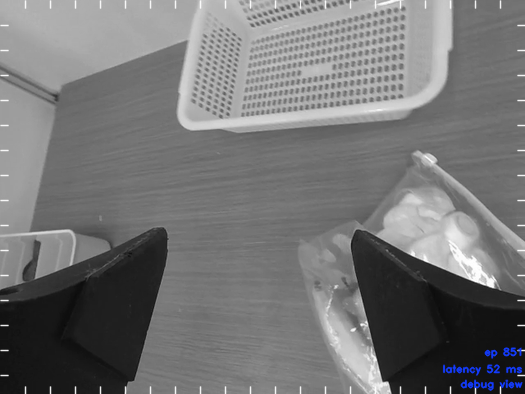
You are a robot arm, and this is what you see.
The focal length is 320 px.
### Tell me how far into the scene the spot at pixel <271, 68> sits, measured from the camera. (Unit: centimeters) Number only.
53.7

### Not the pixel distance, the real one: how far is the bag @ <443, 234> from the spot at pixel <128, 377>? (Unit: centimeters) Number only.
28.5

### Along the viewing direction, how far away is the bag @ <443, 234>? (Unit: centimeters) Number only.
29.7

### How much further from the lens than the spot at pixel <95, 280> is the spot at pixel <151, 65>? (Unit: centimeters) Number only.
60.4

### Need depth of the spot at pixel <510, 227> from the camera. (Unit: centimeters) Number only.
35.0

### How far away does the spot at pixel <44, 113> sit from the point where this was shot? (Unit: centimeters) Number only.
85.7

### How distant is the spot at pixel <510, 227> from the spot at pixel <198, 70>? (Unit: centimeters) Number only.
45.9

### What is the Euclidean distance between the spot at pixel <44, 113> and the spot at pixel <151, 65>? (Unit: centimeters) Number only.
39.0

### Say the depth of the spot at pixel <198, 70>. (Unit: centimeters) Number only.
49.3

